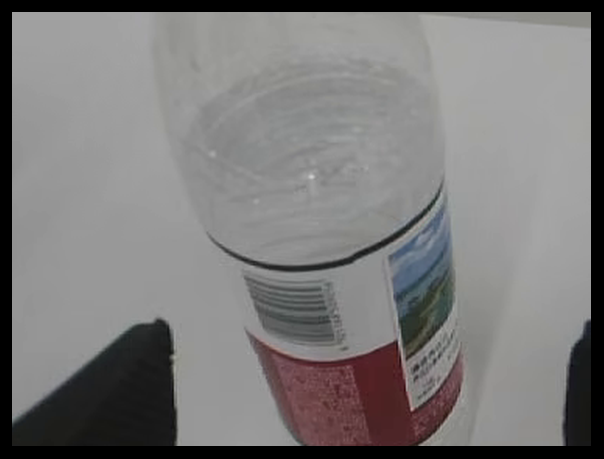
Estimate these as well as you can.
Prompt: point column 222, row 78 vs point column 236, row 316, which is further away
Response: Point column 236, row 316

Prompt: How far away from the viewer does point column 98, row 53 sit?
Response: Approximately 50.3 cm

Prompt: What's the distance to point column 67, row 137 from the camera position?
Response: Approximately 44.4 cm

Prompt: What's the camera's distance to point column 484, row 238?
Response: Approximately 33.3 cm

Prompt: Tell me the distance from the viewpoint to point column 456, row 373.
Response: Approximately 23.4 cm

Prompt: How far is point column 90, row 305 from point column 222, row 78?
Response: Approximately 20.5 cm

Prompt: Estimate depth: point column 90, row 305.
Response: Approximately 35.0 cm

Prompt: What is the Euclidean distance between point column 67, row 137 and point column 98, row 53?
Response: Approximately 8.5 cm

